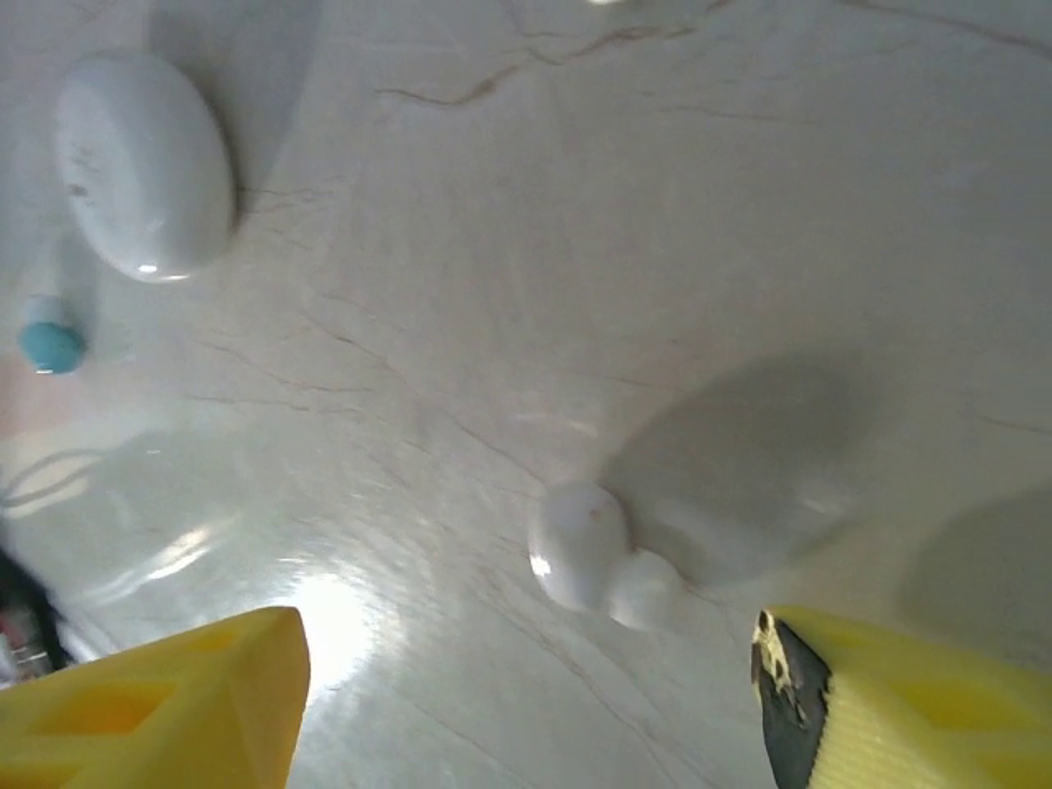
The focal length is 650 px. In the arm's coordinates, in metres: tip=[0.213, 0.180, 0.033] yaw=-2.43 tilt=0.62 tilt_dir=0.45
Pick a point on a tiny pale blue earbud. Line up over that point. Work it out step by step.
Tiny pale blue earbud: pixel (53, 346)
Where the gripper would land: (598, 572)
Offset right in the picture ~ -0.203 m
Offset up in the picture ~ 0.017 m
Picture right, in the arm's axes = (cos(yaw), sin(yaw)) = (cos(-2.43), sin(-2.43)) = (-0.757, -0.653)
Picture up, in the arm's axes = (-sin(yaw), cos(yaw)) = (0.653, -0.757)
Move = offset right * picture right + offset up * picture up = -0.203 * (-0.757, -0.653) + 0.017 * (0.653, -0.757) = (0.165, 0.120) m
Goal = tip + move = (0.213, 0.180) + (0.165, 0.120) = (0.378, 0.300) m
Length of the move = sqrt(0.165**2 + 0.120**2) = 0.204 m
Lined up to begin with (within 0.02 m)? 0.204 >= 0.02, so no
